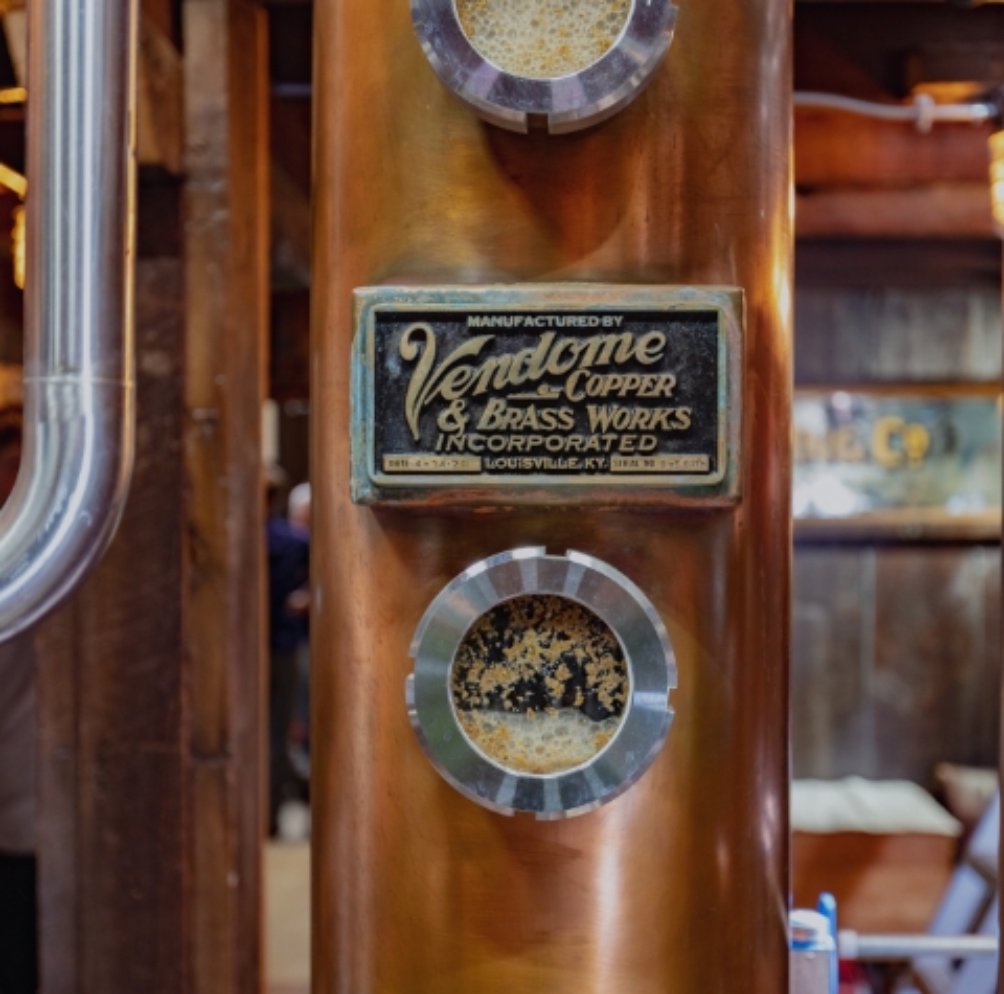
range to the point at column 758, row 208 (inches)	31.3
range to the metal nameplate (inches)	30.4
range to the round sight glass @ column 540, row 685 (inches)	30.5
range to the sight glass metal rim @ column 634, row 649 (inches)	30.2
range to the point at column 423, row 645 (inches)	30.4
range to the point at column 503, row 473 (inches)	30.5
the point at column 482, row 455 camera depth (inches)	30.5
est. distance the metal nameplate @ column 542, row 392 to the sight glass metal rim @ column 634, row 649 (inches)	5.3
